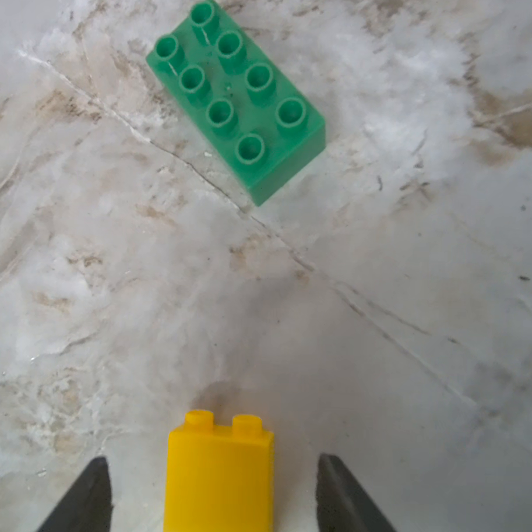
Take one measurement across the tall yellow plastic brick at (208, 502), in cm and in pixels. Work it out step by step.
Physical size ≈ 3.3 cm
Edge pixels: (165, 500), (272, 506)
Apparent size = √((272 − 165)² + (506 − 500)²) = 107 px
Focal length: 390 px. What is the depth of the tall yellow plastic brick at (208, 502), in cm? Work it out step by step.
Distance = focal length × physical size / apparent size = 390 × 3.3 / 107 = 12.0 cm
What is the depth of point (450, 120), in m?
0.13
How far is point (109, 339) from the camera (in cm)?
15.0
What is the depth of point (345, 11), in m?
0.15
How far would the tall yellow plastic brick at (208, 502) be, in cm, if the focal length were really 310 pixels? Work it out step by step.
Distance = focal length × physical size / apparent size = 310 × 3.3 / 107 = 9.6 cm
